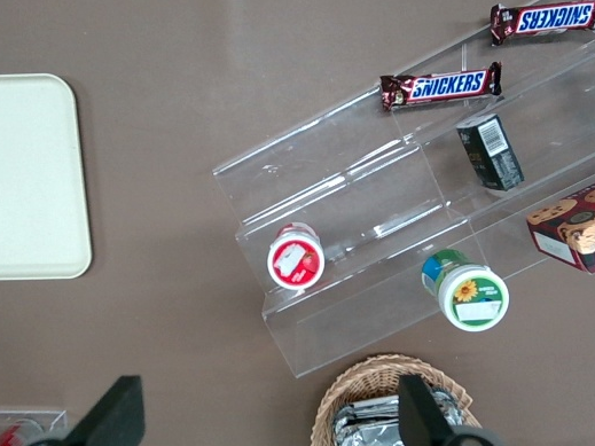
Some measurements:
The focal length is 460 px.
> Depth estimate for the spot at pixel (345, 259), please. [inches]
That's 22.4 inches.
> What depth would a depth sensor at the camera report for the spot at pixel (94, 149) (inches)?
Roughly 22.1 inches from the viewpoint.
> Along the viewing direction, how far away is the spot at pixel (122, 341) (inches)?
Roughly 23.8 inches from the viewpoint.
